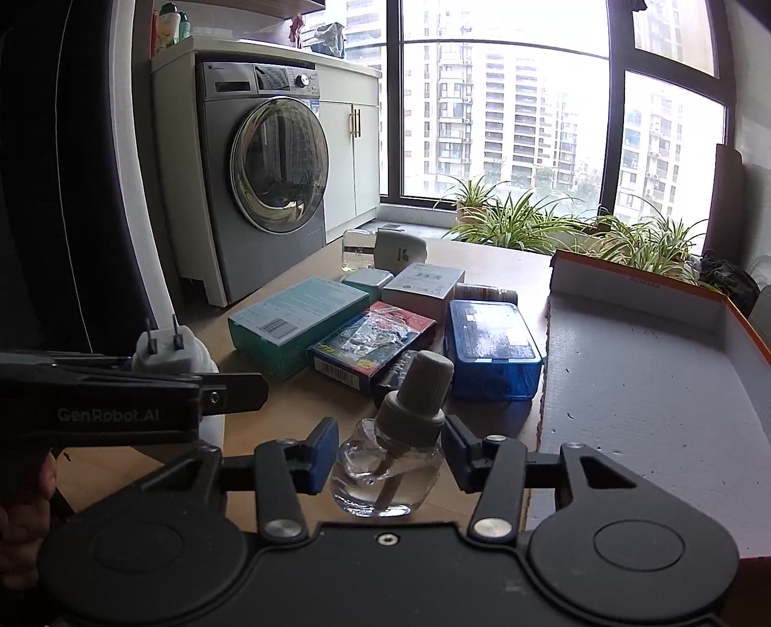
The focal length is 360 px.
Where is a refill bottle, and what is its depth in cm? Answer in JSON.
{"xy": [391, 463], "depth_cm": 12.0}
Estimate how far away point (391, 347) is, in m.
0.248
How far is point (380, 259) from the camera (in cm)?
38.1
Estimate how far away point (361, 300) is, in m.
0.290
